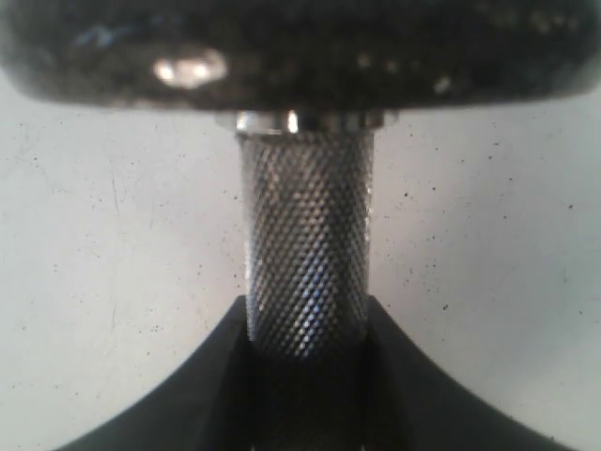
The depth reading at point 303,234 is 8.1 cm.
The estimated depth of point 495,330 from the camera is 16.8 cm.
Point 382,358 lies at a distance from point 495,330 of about 10.2 cm.
